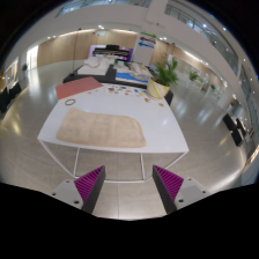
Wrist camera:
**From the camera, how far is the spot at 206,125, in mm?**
2392 mm

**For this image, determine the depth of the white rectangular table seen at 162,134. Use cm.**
53.3 cm

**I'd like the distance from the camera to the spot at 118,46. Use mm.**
2831 mm

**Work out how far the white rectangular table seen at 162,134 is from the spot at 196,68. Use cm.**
737.9 cm

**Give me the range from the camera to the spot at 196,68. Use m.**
4.729 m

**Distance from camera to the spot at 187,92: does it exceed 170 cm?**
yes

